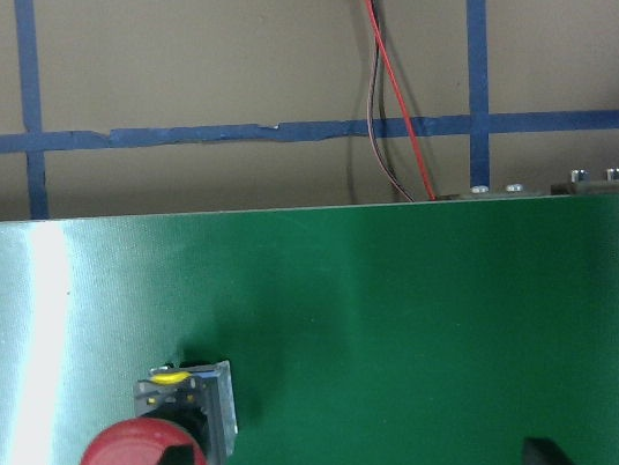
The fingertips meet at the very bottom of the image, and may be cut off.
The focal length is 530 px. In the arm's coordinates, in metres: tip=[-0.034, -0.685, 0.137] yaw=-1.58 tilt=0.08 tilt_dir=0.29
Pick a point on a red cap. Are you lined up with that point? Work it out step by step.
Red cap: pixel (119, 462)
Where the gripper would land: (348, 395)
Error right in the picture ≈ -0.076 m
Error up in the picture ≈ -0.006 m
Picture right, in the arm's axes = (cos(yaw), sin(yaw)) = (cos(-1.58), sin(-1.58)) = (-0.009, -1.000)
Picture up, in the arm's axes = (-sin(yaw), cos(yaw)) = (1.000, -0.009)
Move = error right * picture right + error up * picture up = -0.076 * (-0.009, -1.000) + (-0.006) * (1.000, -0.009) = (-0.005, 0.076) m
Goal = tip + move = (-0.034, -0.685) + (-0.005, 0.076) = (-0.039, -0.609) m
Distance to move = sqrt((-0.005)^2 + 0.076^2) = 0.076 m
Lined up (within 0.02 m)? 0.076 >= 0.02, so no
